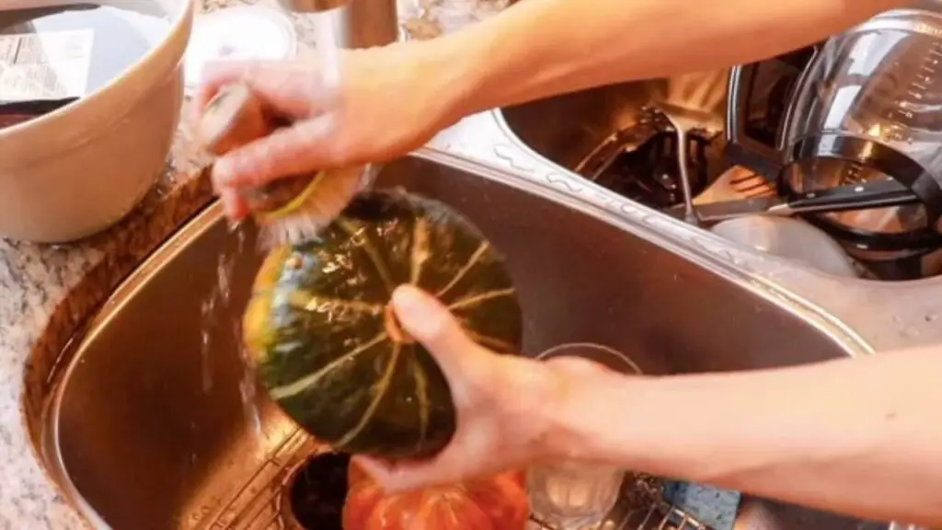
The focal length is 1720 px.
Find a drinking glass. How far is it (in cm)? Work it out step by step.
Position in the image: (576, 480)
Endpoints: (568, 529), (596, 344)
Size in pixels = sqrt((596 - 568)**2 + (529 - 344)**2) = 187 px
Real size ~ 13.8 cm
Depth = focal length * real size / size in pixels = 1720 * 13.8 / 187 = 126.9 cm
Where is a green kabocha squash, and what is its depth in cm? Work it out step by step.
Position in the image: (360, 330)
Endpoints: (294, 419), (464, 219)
Size in pixels = sqrt((464 - 294)**2 + (419 - 219)**2) = 262 px
Real size ~ 15.8 cm
Depth = focal length * real size / size in pixels = 1720 * 15.8 / 262 = 103.7 cm
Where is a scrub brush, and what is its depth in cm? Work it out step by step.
Position in the image: (290, 193)
Endpoints: (245, 84), (316, 235)
Size in pixels = sqrt((316 - 245)**2 + (235 - 84)**2) = 167 px
Real size ~ 10.3 cm
Depth = focal length * real size / size in pixels = 1720 * 10.3 / 167 = 106.1 cm
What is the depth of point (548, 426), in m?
0.968
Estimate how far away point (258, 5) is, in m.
1.438
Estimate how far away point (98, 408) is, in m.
1.214
